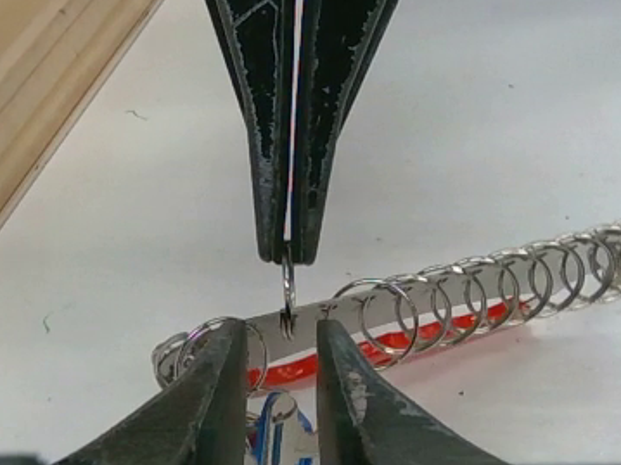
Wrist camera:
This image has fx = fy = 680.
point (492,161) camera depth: 300 millimeters.
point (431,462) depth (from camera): 73 millimeters.
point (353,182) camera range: 309 millimeters.
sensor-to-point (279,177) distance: 133 millimeters.
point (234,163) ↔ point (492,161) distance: 122 millimeters.
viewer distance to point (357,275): 276 millimeters.
